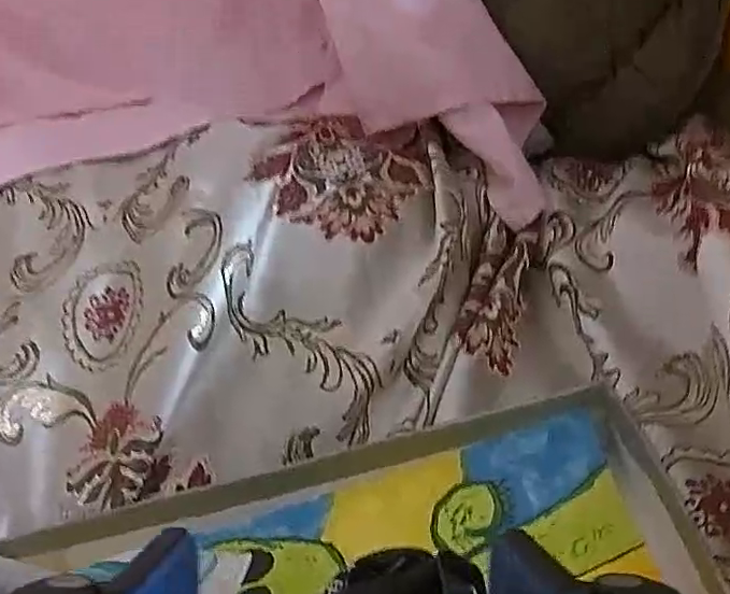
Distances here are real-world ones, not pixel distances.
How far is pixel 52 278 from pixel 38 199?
8.7 centimetres

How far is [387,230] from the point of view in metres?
0.51

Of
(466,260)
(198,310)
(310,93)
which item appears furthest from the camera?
(310,93)

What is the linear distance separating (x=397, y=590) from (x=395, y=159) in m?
0.40

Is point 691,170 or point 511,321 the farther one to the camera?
point 511,321

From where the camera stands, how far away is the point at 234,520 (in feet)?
1.29

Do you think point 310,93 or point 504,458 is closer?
point 504,458

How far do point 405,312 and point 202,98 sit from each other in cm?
43.9

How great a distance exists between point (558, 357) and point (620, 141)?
0.20 meters

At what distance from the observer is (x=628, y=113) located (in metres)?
0.55

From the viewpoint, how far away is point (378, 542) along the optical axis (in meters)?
0.36

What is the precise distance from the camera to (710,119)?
1.719 feet

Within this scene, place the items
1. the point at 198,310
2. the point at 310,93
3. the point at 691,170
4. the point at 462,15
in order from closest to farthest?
1. the point at 691,170
2. the point at 198,310
3. the point at 462,15
4. the point at 310,93

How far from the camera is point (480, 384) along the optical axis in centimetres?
45.1

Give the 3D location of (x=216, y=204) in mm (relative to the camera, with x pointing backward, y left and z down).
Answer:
(-518, 97, -61)

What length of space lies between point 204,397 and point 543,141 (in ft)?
1.04

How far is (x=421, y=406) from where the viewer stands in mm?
443

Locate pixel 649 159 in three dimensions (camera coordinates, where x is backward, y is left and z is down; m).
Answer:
(-0.548, -0.206, -0.101)

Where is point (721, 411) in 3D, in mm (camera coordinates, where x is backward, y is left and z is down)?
(-340, -165, 51)

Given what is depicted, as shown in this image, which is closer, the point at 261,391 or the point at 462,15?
the point at 261,391

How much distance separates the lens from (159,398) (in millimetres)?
438

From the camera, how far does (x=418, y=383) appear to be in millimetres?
454

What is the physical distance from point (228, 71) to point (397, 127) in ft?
0.96
